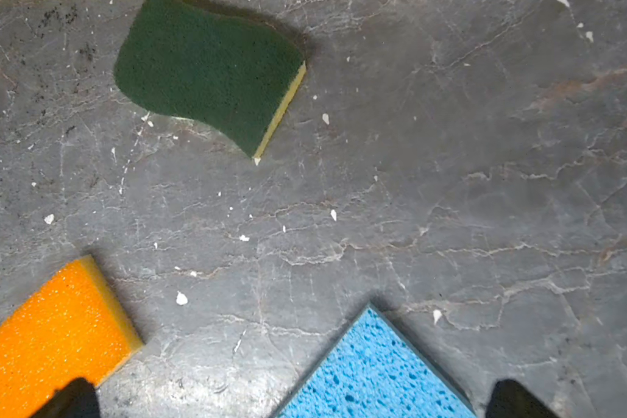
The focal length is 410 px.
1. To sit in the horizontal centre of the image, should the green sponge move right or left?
right
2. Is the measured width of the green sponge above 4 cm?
yes
